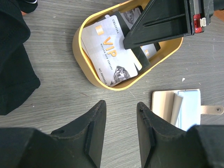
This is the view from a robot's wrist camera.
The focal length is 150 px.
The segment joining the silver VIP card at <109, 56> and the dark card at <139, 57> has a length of 40 mm.
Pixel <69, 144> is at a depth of 50 mm.
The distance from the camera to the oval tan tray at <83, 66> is 193 mm.
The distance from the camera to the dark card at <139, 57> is 202 mm.
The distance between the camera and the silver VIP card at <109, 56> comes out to 196 mm.
